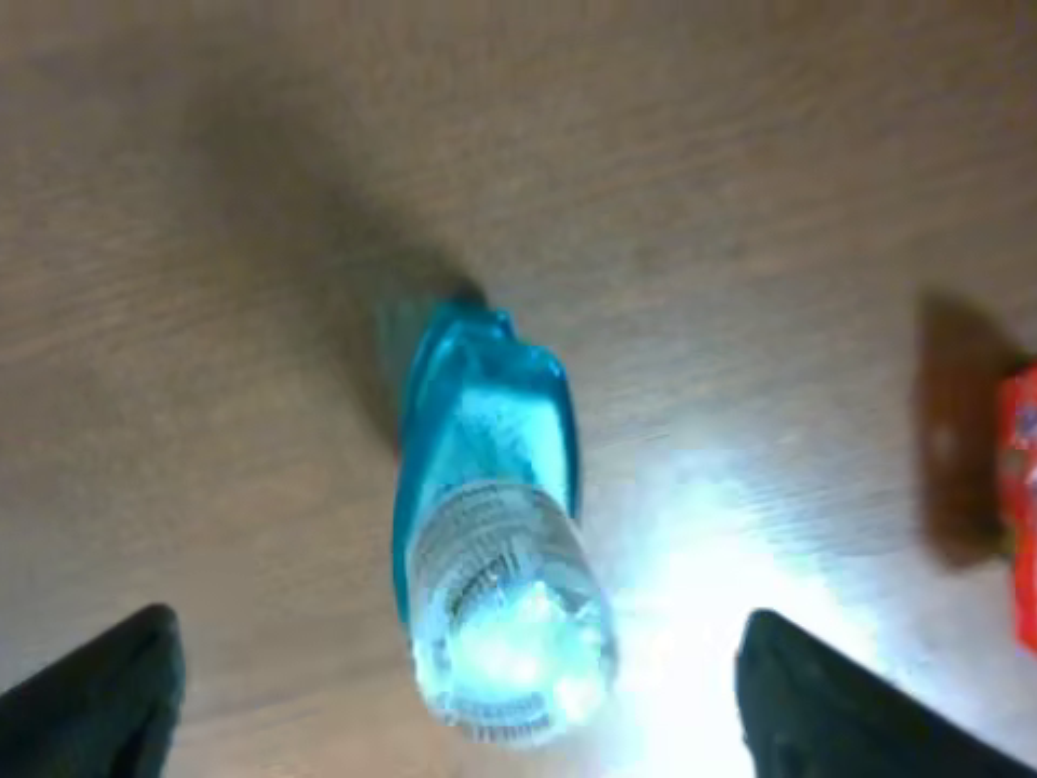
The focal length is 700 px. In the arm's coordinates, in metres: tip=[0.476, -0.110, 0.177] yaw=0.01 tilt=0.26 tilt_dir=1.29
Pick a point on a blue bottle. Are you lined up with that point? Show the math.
Blue bottle: pixel (497, 595)
Going straight down, the gripper lands at: (450, 609)
Error right in the picture ~ 0.006 m
Error up in the picture ~ 0.004 m
Picture right, in the arm's axes = (cos(yaw), sin(yaw)) = (cos(0.01), sin(0.01)) = (1.000, 0.010)
Picture up, in the arm's axes = (-sin(yaw), cos(yaw)) = (-0.010, 1.000)
Move = error right * picture right + error up * picture up = 0.006 * (1.000, 0.010) + 0.004 * (-0.010, 1.000) = (0.006, 0.004) m
New position = tip + move = (0.476, -0.110) + (0.006, 0.004) = (0.482, -0.106) m
Length of the move = sqrt(0.006**2 + 0.004**2) = 0.007 m
Lined up (within 0.02 m)? 0.007 < 0.02, so yes
